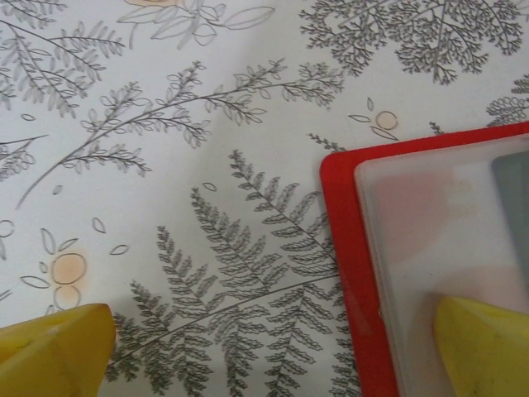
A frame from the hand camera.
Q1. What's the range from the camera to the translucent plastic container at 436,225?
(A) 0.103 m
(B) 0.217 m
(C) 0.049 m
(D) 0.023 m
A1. (A) 0.103 m

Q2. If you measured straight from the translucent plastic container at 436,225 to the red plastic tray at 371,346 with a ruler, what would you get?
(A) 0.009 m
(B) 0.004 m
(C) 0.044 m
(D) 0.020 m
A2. (C) 0.044 m

